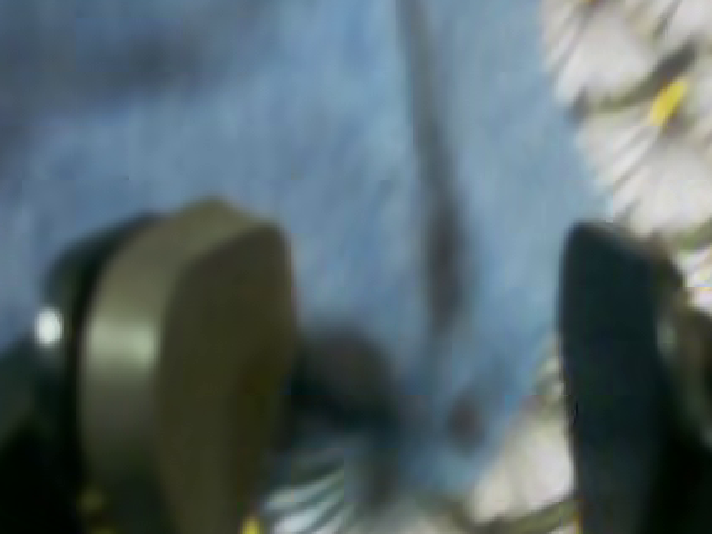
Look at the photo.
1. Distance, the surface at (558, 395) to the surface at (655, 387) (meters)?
I'd say 0.077m.
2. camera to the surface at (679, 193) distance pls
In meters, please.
Close to 0.172m.
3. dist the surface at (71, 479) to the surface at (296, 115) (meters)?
Roughly 0.088m.
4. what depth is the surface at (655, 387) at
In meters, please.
Looks like 0.084m.
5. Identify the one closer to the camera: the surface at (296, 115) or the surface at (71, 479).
It's the surface at (71, 479).
